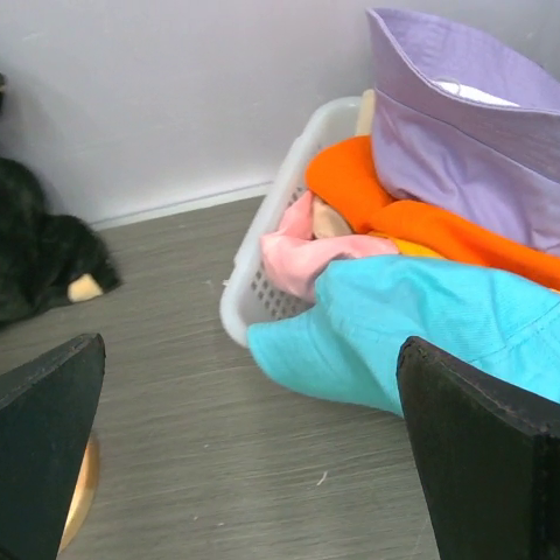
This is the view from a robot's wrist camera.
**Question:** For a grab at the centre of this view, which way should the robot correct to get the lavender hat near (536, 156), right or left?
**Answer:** right

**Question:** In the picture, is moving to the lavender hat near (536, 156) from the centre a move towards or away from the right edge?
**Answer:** towards

